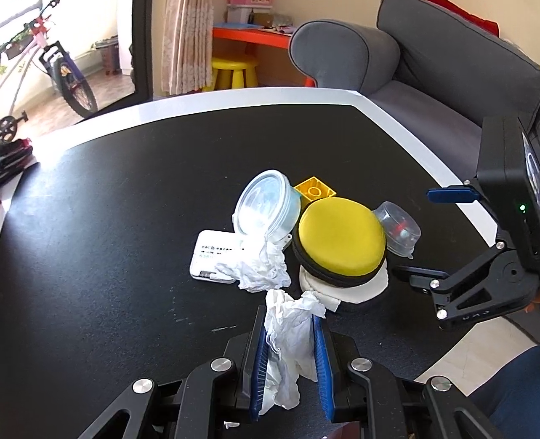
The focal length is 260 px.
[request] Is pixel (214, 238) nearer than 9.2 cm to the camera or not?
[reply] Nope.
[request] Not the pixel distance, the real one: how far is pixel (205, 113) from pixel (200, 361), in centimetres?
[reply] The distance is about 36.4 cm.
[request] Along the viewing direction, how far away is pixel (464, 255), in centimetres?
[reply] The camera is 25.4 cm from pixel (464, 255).
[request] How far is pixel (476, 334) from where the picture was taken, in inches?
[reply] I'd say 24.4 in.
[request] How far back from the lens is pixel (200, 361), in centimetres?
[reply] It's about 15.8 cm away.
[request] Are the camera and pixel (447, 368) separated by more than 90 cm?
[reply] Nope.
